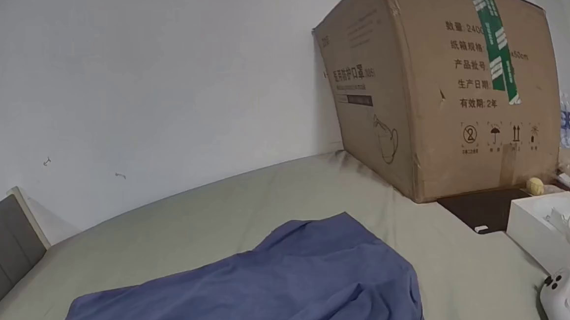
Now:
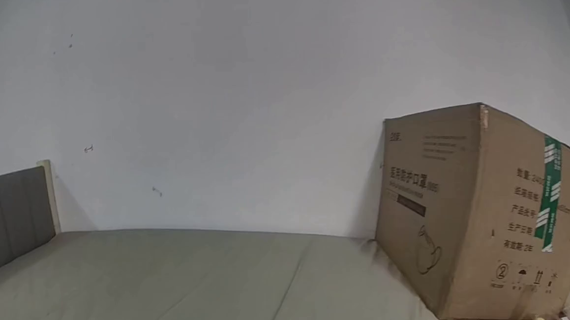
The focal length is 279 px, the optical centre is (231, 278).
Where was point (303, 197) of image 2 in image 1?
[258, 131]
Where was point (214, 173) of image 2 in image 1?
[165, 139]
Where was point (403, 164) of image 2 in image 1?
[340, 64]
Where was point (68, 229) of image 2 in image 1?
[56, 241]
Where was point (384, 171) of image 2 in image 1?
[330, 80]
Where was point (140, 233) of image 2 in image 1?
[118, 219]
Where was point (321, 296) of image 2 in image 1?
[286, 215]
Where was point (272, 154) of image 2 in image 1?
[213, 100]
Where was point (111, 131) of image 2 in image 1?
[61, 138]
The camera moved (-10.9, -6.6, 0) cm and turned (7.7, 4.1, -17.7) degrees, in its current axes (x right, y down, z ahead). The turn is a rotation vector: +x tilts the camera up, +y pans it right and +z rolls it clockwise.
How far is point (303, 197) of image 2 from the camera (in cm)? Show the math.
Match in image 1: (258, 131)
Lens distortion: too large to triangulate
Depth ~ 106.7 cm
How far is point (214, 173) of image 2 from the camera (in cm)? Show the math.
Match in image 1: (165, 139)
Lens distortion: too large to triangulate
Depth ~ 107.9 cm
